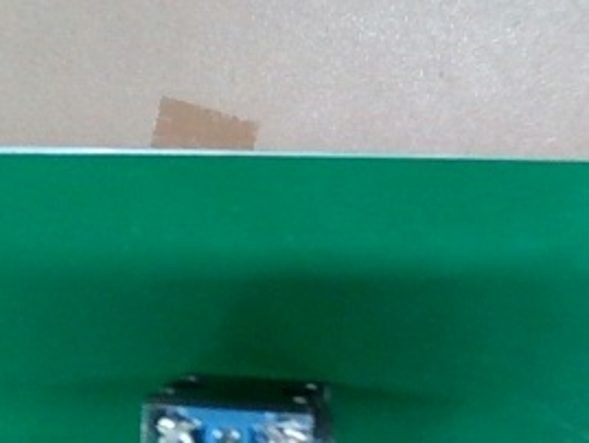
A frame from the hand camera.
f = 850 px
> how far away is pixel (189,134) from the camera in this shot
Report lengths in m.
I'd say 0.254 m.
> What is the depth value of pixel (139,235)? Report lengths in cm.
Close to 18.3 cm.
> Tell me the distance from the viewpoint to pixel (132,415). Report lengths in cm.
The depth is 18.6 cm.
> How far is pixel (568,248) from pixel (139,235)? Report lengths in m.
approx 0.089 m
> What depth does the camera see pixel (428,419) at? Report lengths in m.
It's about 0.175 m away.
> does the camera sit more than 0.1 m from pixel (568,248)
Yes.
